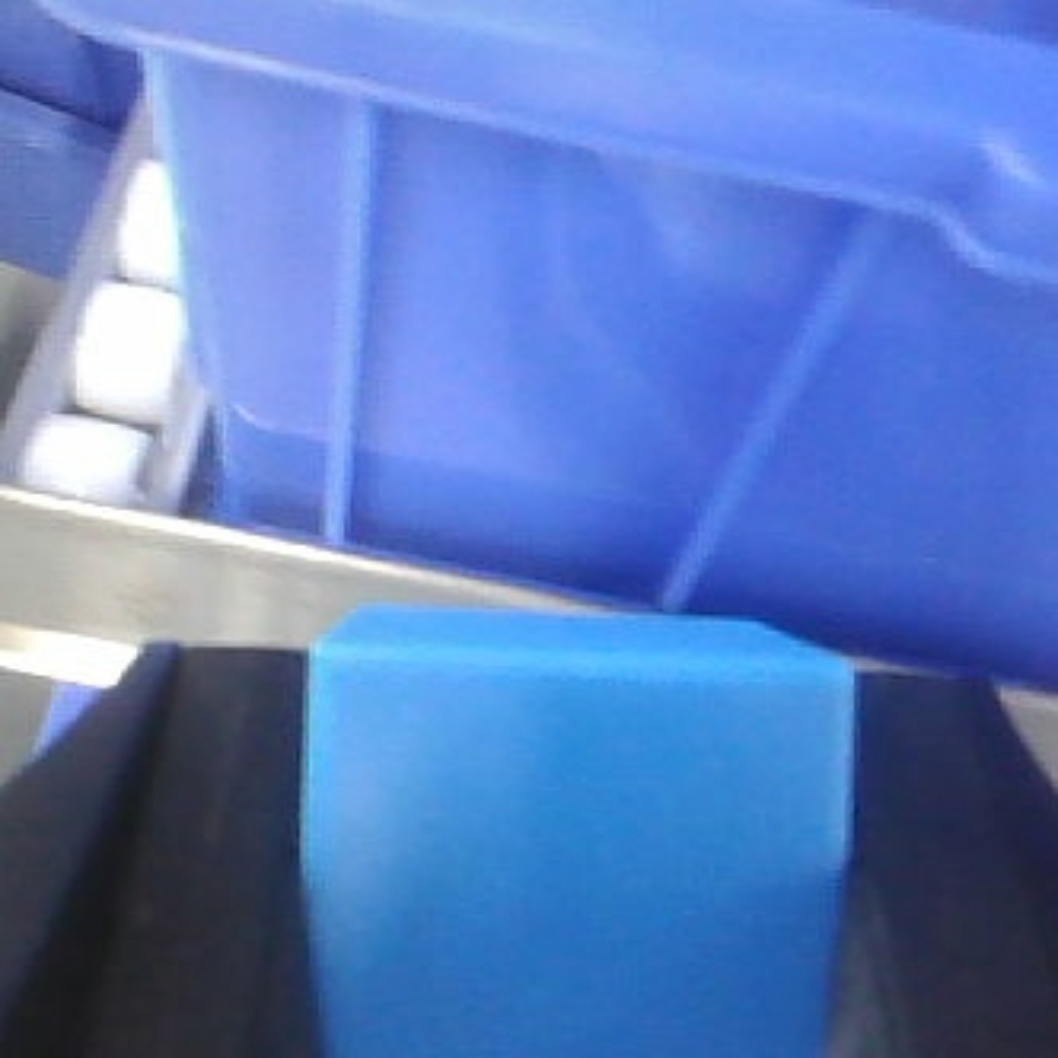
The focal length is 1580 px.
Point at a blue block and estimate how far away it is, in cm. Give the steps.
Pixel: (578, 823)
Opposite edges: (310, 907), (836, 923)
Span in pixels = √((836 - 310)² + (923 - 907)²) = 526 px
Physical span ≈ 3.3 cm
Distance from the camera = focal length × physical span / span in pixels = 1580 × 3.3 / 526 = 9.9 cm
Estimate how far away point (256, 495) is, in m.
0.32
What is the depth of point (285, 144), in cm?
21.1
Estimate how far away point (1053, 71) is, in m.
0.19
